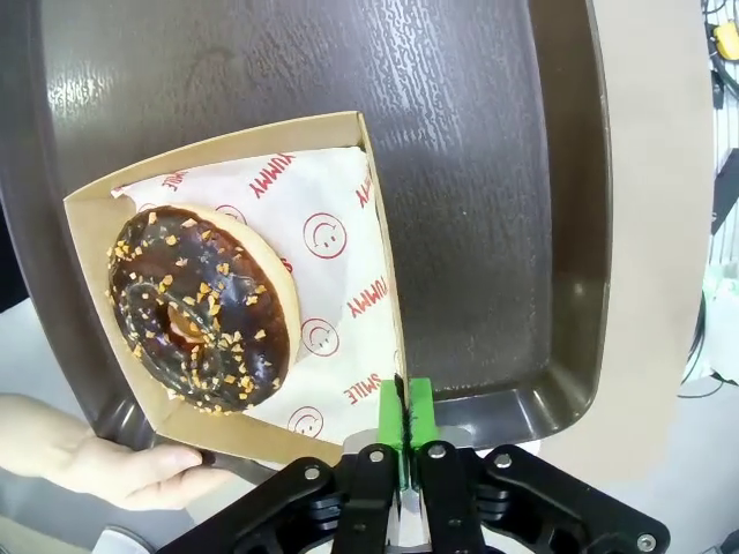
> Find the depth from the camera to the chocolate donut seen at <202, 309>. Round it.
Maybe 0.14 m.
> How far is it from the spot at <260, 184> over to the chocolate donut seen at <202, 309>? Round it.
Around 0.05 m, point to point.
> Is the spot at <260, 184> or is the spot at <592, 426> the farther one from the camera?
The spot at <592, 426> lies farther out.
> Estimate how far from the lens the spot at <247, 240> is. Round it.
Around 0.14 m.
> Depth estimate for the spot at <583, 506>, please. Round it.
0.08 m from the camera.
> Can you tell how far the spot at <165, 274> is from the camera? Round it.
I'd estimate 0.14 m.
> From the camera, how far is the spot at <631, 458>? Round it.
The depth is 0.54 m.
